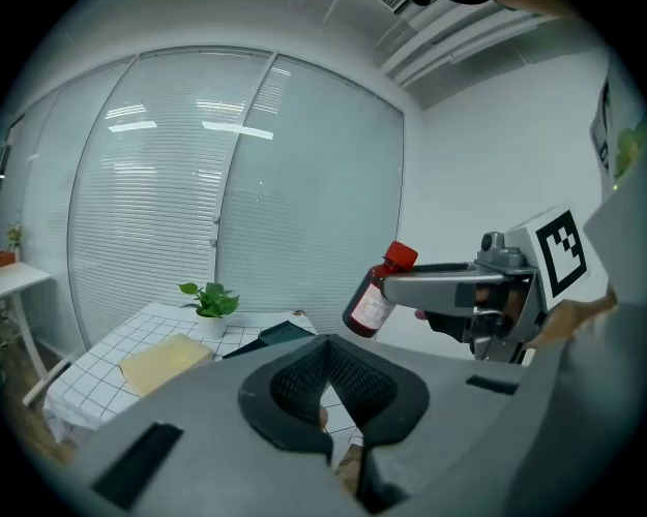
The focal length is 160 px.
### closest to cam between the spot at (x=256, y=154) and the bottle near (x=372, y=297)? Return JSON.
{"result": "bottle near (x=372, y=297)"}

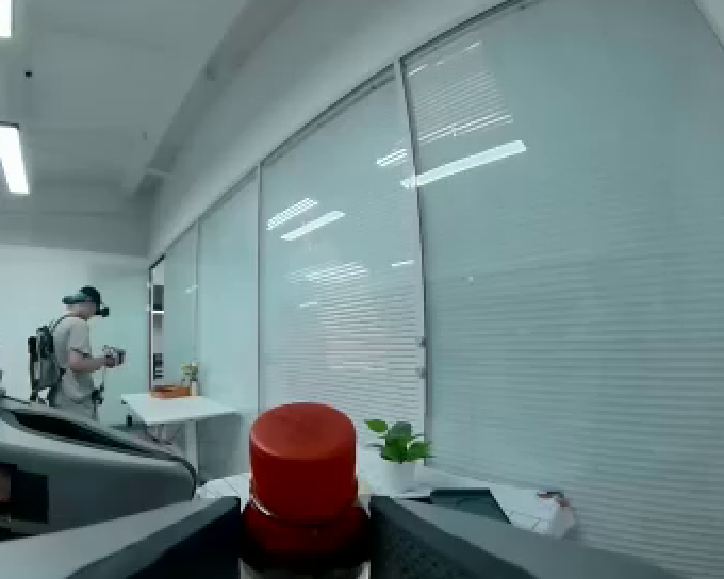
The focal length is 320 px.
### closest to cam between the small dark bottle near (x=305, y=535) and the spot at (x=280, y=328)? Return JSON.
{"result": "small dark bottle near (x=305, y=535)"}

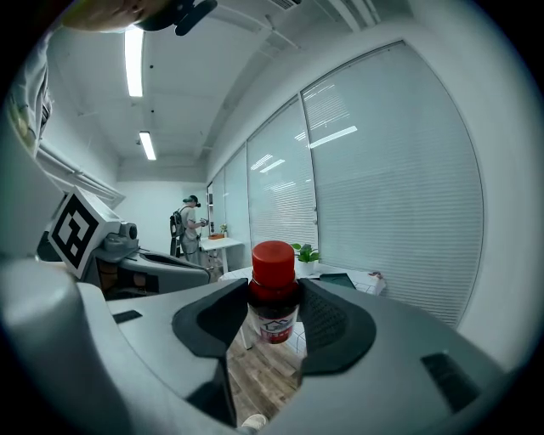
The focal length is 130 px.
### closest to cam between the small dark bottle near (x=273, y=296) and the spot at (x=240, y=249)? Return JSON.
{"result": "small dark bottle near (x=273, y=296)"}

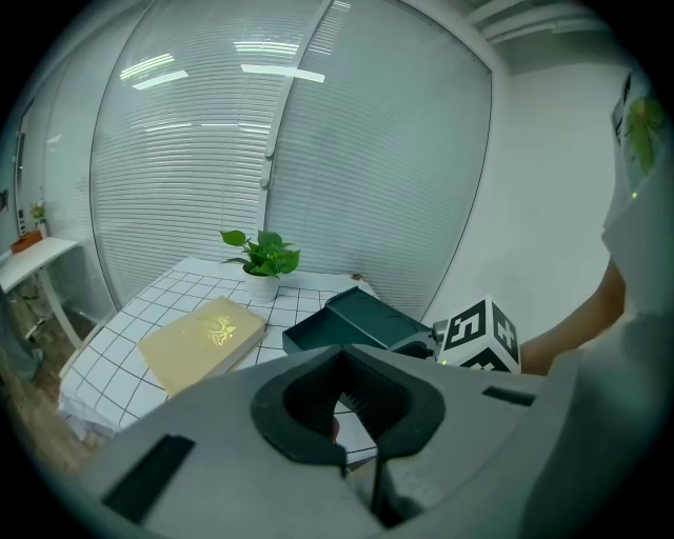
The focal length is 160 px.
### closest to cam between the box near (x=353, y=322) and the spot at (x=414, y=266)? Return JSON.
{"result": "box near (x=353, y=322)"}

